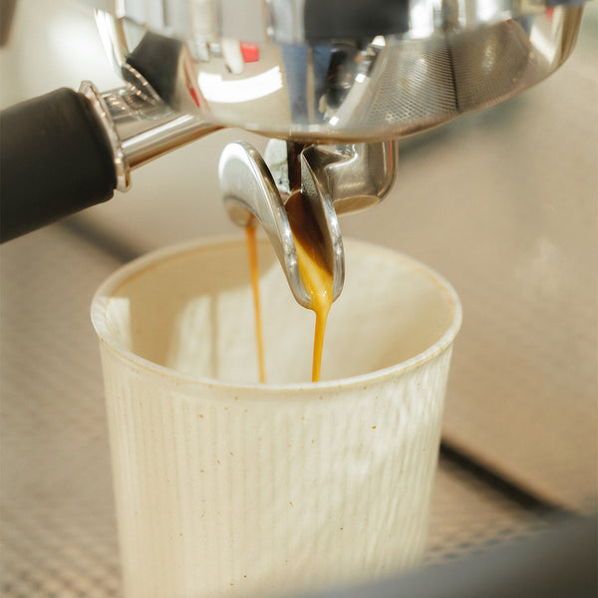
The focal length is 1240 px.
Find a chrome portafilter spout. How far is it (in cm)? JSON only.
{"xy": [316, 185], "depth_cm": 24.8}
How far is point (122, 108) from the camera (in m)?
0.24
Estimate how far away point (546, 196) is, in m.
0.33
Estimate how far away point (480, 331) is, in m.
0.36
